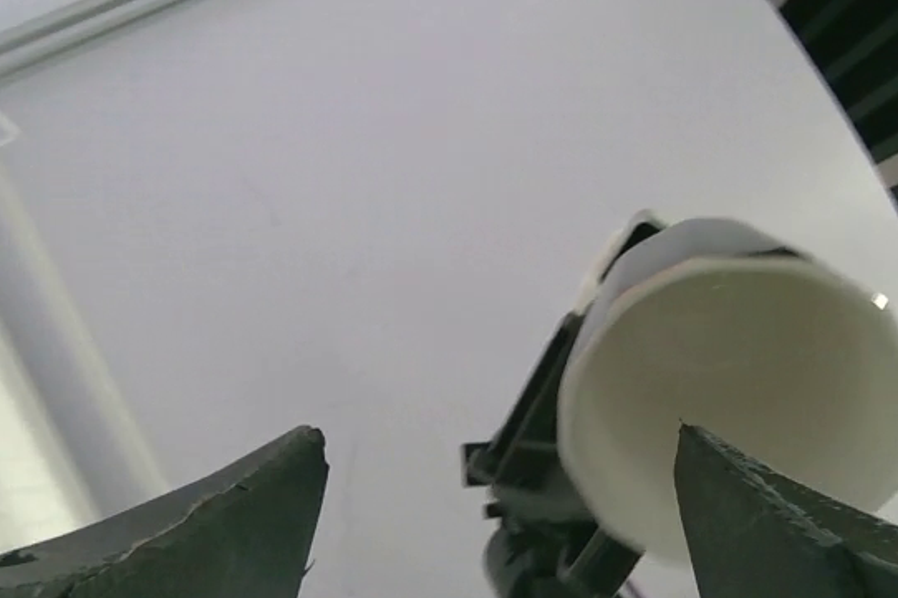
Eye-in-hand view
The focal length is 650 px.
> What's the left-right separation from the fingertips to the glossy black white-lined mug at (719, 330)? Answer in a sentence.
For the fingers to line up with the glossy black white-lined mug at (719, 330), the hand should shift 6.3 cm right.
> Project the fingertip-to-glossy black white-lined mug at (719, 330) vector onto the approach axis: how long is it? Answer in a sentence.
In the pointing direction, the distance still to close between the jaws and the glossy black white-lined mug at (719, 330) is 4.6 cm.
